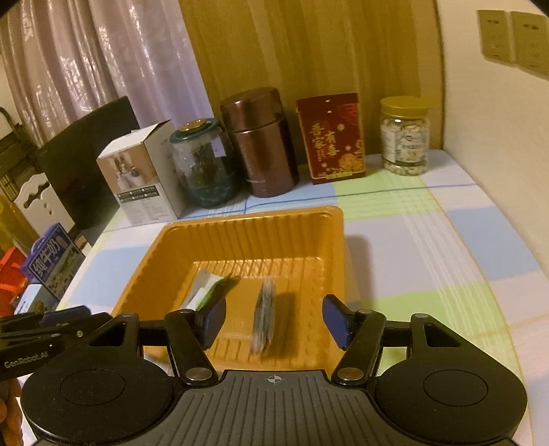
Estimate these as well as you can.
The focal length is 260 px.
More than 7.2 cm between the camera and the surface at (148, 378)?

No.

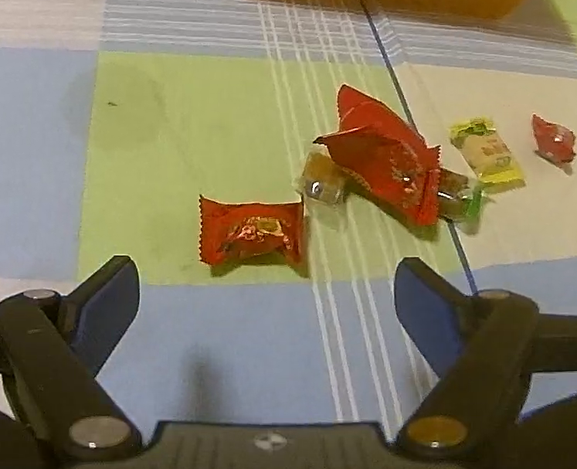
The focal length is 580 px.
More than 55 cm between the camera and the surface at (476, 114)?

No.

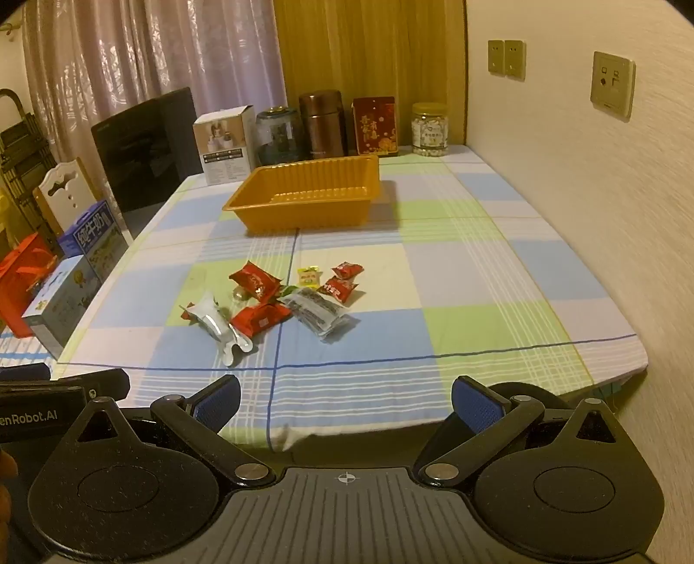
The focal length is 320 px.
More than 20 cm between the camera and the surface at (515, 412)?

No.

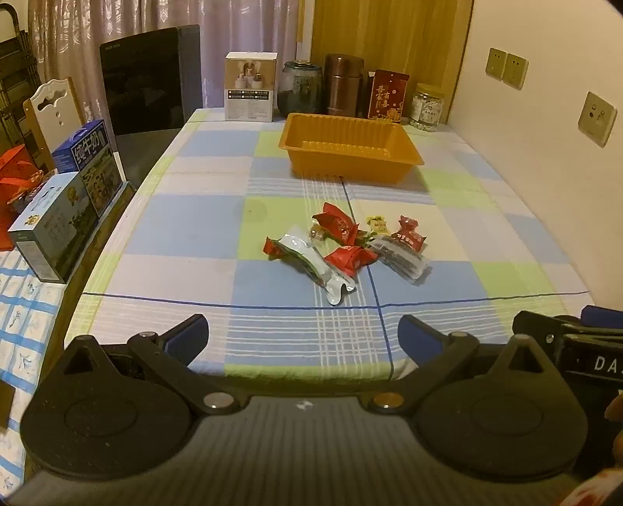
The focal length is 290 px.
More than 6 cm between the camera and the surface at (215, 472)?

No.

